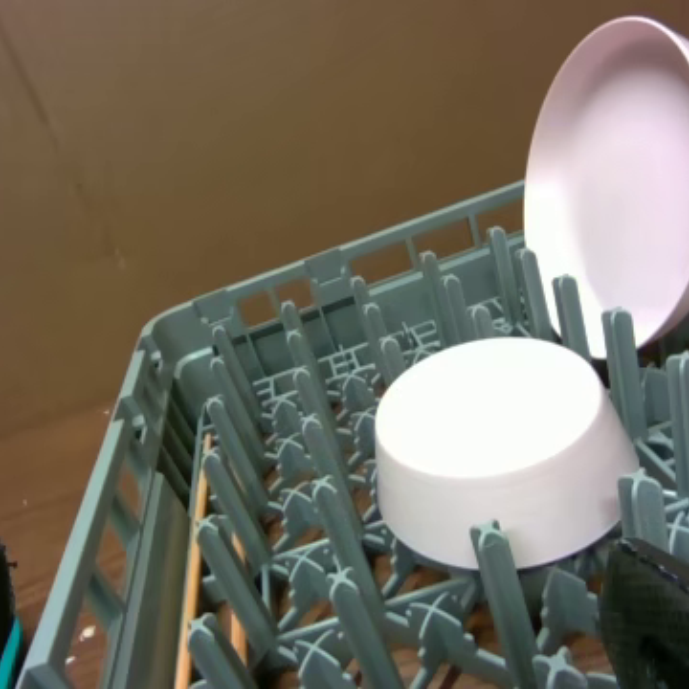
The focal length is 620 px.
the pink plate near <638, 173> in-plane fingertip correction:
0.189 meters right / 0.012 meters up.
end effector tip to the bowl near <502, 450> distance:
0.168 meters.
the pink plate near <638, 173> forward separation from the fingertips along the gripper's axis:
0.292 meters.
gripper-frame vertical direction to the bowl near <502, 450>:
Down.
